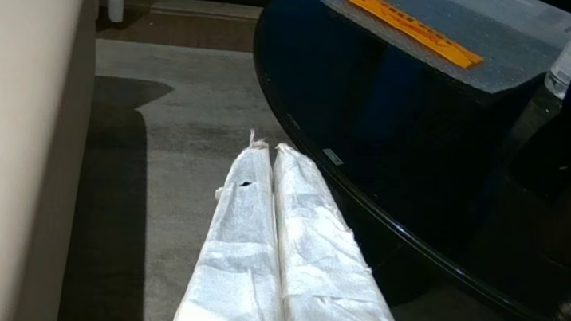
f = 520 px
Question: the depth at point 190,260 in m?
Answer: 0.929 m

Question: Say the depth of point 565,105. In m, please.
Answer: 0.716 m

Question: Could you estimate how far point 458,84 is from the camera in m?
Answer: 0.734 m

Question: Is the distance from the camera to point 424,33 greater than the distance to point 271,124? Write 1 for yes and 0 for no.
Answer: 0

